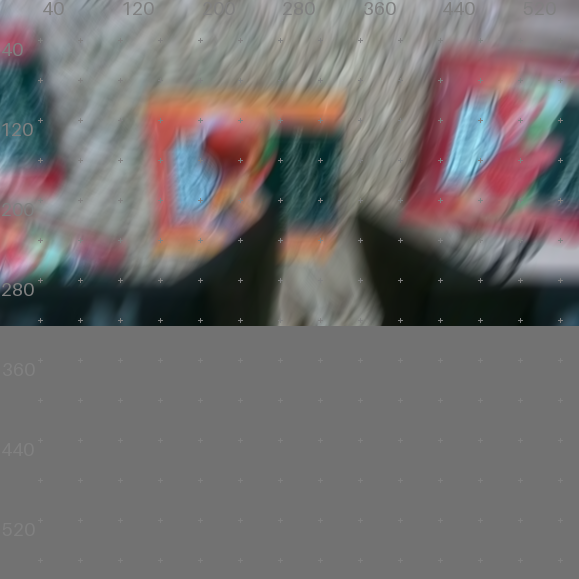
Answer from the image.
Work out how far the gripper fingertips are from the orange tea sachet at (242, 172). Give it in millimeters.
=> Distance is 36 mm.
